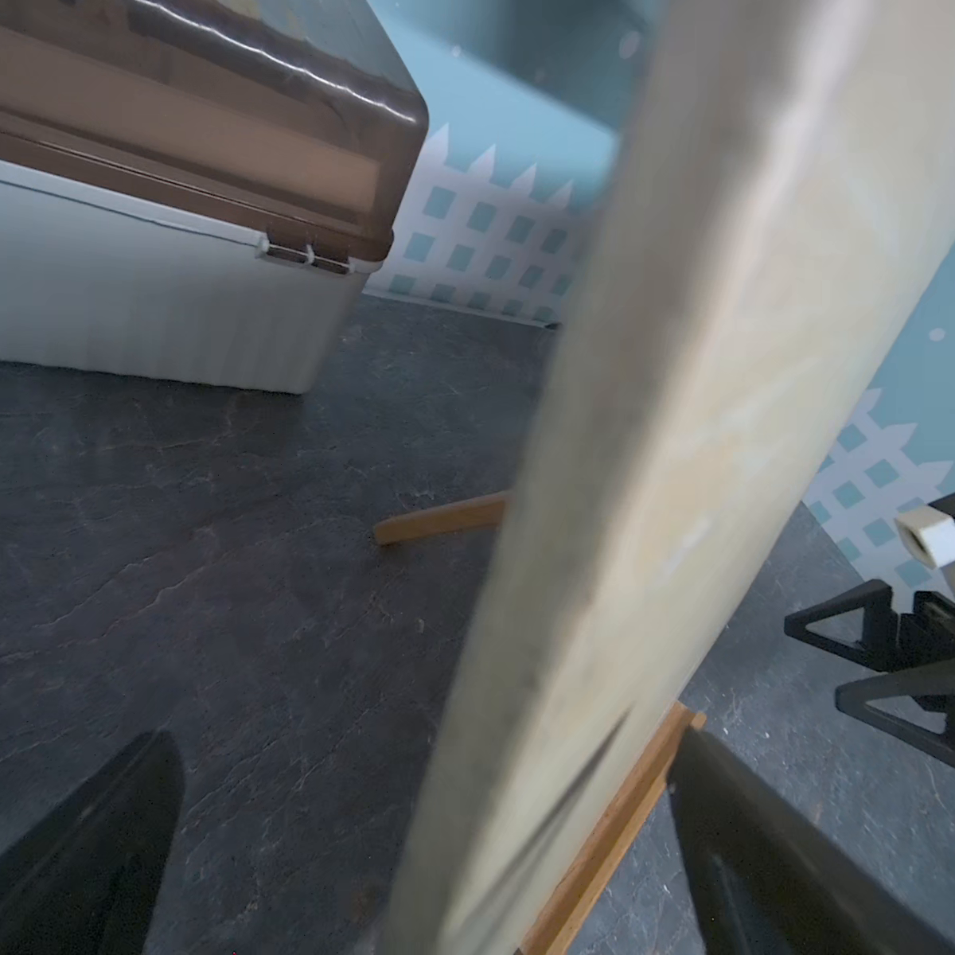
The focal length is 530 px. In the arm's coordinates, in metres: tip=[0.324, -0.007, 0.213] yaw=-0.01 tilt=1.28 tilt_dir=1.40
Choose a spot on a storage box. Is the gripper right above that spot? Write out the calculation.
Storage box: at (23, 272)
Spot straight below the gripper: (211, 910)
Gap right in the picture ≈ -0.167 m
Gap up in the picture ≈ 0.224 m
Picture right, in the arm's axes = (cos(yaw), sin(yaw)) = (cos(-0.01), sin(-0.01)) = (1.000, -0.010)
Picture up, in the arm's axes = (-sin(yaw), cos(yaw)) = (0.010, 1.000)
Move = gap right × picture right + gap up × picture up = -0.167 × (1.000, -0.010) + 0.224 × (0.010, 1.000) = (-0.165, 0.226) m
New position = tip + move = (0.324, -0.007) + (-0.165, 0.226) = (0.159, 0.219) m
Length of the move = √((-0.165)² + 0.226²) = 0.280 m
Lined up (within 0.02 m)? 0.280 ≥ 0.02, so no
